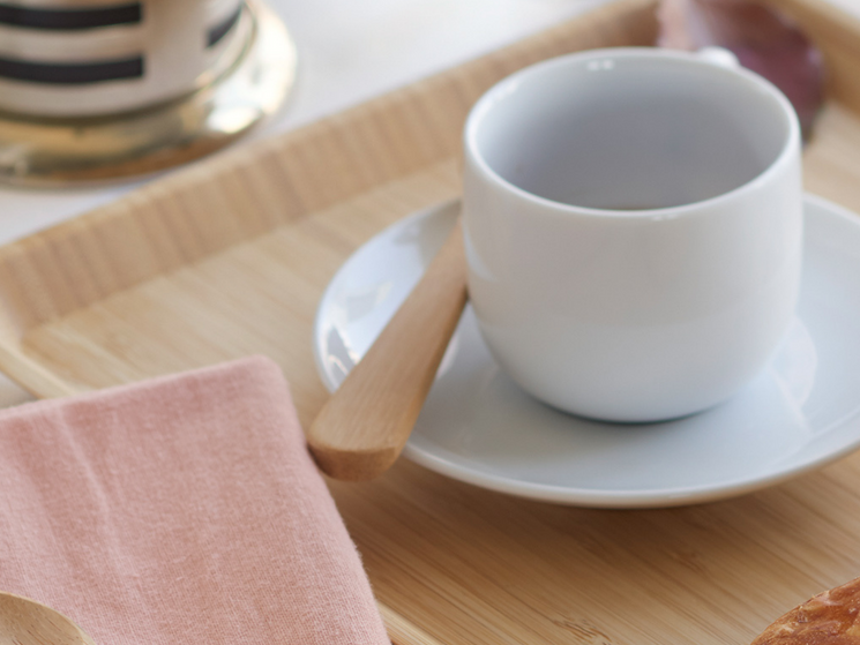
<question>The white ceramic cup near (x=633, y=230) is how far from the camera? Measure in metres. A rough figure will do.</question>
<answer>0.44 m</answer>
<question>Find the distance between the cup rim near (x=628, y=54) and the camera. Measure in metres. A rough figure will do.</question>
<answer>0.49 m</answer>
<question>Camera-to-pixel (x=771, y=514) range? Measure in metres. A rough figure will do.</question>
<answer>0.47 m</answer>
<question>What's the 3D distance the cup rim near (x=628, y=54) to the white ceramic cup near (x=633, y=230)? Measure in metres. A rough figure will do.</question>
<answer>0.07 m</answer>
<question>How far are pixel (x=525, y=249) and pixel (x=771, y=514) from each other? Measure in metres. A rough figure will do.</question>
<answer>0.08 m</answer>
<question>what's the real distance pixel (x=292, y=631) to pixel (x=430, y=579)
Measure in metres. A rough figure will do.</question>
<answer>0.06 m</answer>
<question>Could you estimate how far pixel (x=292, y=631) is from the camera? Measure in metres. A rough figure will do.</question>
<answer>0.41 m</answer>
